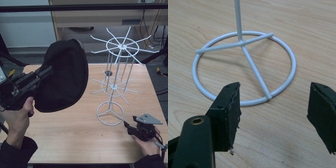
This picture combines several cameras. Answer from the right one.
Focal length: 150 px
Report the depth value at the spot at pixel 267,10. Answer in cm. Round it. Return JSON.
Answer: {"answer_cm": 30}
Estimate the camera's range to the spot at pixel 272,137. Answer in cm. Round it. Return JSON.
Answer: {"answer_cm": 14}
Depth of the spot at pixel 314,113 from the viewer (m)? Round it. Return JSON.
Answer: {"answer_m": 0.09}
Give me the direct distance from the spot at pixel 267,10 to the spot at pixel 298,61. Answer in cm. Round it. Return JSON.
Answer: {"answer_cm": 15}
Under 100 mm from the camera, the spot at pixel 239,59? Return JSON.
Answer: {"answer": false}
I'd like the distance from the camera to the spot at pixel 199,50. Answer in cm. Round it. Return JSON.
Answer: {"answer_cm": 22}
